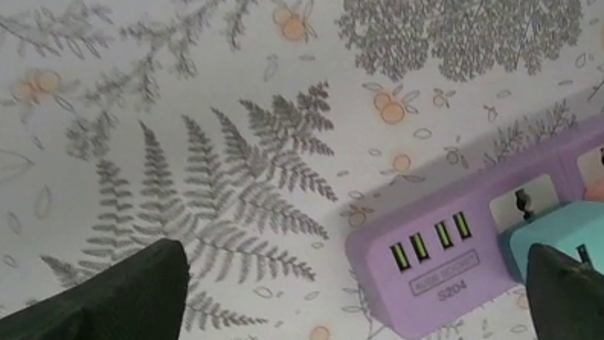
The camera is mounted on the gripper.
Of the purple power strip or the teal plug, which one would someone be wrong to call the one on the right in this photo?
the purple power strip

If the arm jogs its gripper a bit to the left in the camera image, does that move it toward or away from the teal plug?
away from

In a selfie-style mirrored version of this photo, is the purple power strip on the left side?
yes

